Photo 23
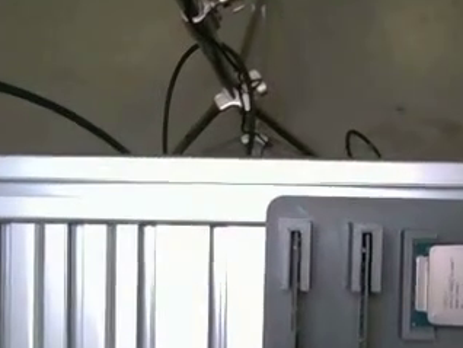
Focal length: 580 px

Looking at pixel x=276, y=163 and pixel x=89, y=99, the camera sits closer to pixel x=276, y=163.
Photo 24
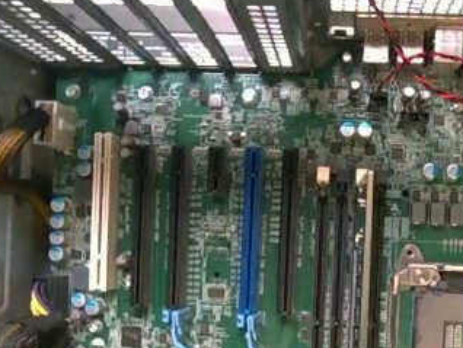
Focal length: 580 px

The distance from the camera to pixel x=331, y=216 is 0.311m.
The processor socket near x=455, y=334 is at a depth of 0.293m.
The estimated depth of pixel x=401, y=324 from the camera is 0.299m.
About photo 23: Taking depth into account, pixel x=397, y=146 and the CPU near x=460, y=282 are 0.915m apart.
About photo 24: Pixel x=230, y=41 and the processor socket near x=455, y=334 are 0.192m apart.
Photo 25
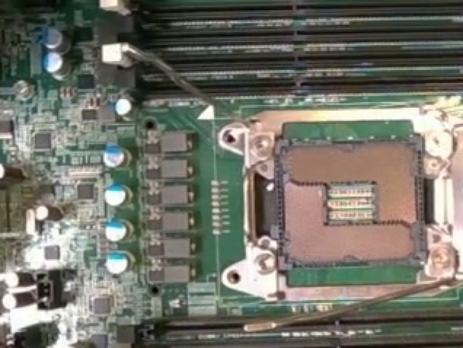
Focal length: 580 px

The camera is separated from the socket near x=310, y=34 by 0.235m.
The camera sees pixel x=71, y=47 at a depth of 0.248m.
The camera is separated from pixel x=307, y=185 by 0.230m.
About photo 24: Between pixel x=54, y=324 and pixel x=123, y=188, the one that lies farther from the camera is pixel x=123, y=188.
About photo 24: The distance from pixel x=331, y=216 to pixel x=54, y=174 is 0.159m.
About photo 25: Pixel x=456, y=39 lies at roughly 0.228m from the camera.
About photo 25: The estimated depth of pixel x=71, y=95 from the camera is 0.246m.
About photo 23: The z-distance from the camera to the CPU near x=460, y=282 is 0.280m.
